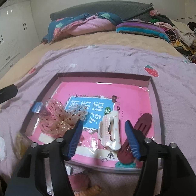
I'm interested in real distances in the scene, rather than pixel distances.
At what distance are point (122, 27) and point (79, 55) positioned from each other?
75.0 cm

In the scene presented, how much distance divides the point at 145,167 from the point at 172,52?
2.382 feet

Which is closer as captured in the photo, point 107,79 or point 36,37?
point 107,79

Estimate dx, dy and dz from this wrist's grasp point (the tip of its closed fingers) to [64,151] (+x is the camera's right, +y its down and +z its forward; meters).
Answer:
(-0.037, 0.006, -0.065)

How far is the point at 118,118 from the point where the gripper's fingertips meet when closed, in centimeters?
4.9

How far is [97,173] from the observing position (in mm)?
123

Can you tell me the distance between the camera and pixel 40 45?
47.02 inches

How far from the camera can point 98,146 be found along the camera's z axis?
0.160m

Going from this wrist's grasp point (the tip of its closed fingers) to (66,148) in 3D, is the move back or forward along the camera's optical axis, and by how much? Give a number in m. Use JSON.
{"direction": "back", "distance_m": 0.062}

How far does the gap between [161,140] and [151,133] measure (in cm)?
3.4

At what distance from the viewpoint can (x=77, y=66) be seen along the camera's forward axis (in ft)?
1.162

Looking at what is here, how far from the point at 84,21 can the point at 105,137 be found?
50.45 inches

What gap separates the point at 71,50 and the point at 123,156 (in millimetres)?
556

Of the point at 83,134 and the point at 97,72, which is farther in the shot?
the point at 97,72

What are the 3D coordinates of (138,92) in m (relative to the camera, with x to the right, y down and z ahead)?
(0.109, -0.014, 0.236)

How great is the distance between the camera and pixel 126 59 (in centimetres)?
35.8

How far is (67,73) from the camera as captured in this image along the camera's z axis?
286mm

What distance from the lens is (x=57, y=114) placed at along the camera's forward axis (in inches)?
7.36

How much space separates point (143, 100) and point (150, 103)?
0.021 m

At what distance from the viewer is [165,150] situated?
5.6cm

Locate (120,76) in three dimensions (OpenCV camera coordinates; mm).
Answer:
(64, -60, 252)

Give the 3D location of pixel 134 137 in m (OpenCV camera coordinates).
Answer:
(0.035, 0.038, 0.080)

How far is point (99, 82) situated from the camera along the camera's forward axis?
278 millimetres

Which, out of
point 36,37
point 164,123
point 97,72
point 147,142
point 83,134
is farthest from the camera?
point 36,37

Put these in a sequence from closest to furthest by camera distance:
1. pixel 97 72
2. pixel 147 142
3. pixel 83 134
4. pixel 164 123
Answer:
pixel 147 142 < pixel 164 123 < pixel 83 134 < pixel 97 72

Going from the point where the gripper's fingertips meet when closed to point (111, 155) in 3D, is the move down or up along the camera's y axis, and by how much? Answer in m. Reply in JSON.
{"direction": "down", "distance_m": 0.068}
